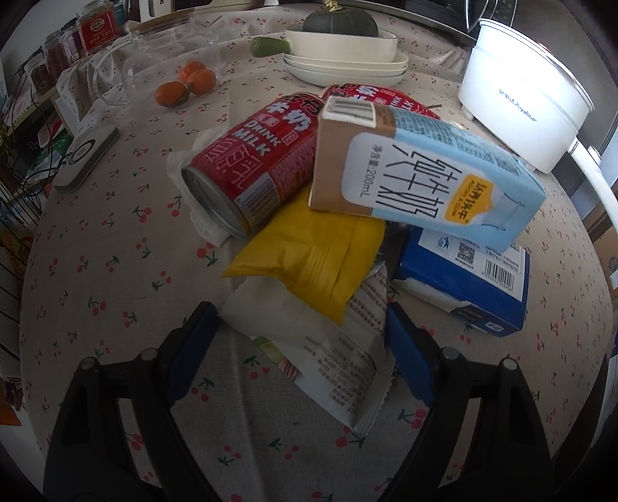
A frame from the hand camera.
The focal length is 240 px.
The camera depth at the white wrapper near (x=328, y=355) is 9 cm.
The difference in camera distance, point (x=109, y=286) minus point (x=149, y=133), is -8 cm.
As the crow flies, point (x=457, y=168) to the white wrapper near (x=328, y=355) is 9 cm.
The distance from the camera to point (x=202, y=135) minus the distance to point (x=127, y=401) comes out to 5 cm.
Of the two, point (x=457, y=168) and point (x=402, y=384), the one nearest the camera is point (x=457, y=168).
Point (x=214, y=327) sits 11 cm from the camera.
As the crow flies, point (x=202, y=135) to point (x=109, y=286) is 12 cm.
